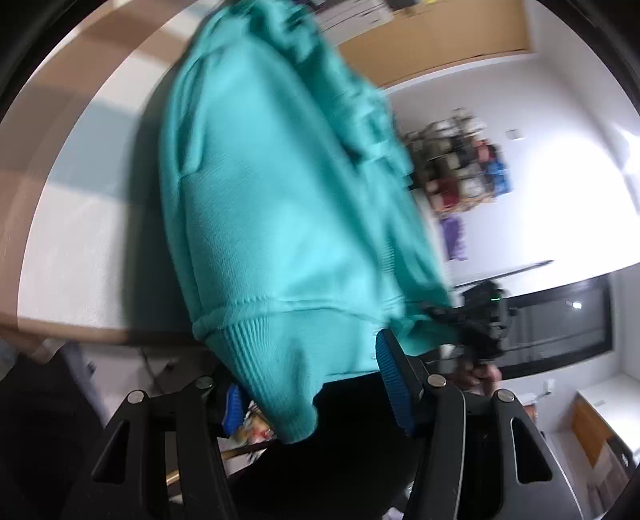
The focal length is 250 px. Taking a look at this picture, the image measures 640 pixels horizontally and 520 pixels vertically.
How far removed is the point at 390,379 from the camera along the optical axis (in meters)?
0.09

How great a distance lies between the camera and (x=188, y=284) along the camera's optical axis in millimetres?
88

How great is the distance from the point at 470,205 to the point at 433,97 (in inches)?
36.83

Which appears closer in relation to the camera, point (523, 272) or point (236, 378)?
point (236, 378)

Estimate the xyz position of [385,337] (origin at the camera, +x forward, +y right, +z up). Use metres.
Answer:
(0.107, 0.029, -0.028)

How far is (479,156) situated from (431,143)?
0.34 m

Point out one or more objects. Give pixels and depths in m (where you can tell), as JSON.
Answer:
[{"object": "teal hoodie", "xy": [276, 208]}, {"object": "cluttered shelf", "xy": [460, 160], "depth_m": 1.223}]

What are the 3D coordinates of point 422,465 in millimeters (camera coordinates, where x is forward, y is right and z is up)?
(45, 25, -48)

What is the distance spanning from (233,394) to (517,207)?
178.5cm

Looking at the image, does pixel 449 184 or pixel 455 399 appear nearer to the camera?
pixel 455 399

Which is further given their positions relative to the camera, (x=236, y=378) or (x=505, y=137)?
(x=505, y=137)

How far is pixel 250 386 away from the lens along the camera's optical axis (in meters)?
0.08

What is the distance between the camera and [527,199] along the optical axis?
1156 millimetres

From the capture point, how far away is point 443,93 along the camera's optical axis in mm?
1398

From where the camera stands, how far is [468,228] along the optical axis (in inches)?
55.32

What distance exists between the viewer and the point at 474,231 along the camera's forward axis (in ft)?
4.54

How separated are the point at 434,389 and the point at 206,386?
7.8 cm

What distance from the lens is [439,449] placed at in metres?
0.05
